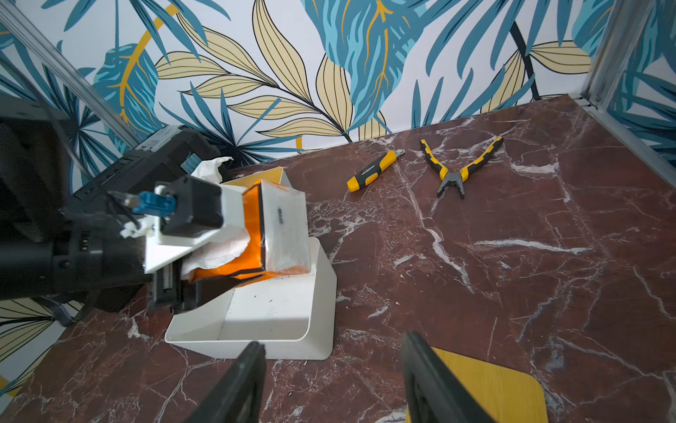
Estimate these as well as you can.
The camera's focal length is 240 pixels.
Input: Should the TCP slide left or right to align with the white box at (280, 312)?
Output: Left
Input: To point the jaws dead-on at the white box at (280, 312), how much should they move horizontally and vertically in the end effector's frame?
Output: 8.8 centimeters left and 23.1 centimeters down
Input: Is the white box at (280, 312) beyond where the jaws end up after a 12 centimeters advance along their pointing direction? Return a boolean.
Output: True
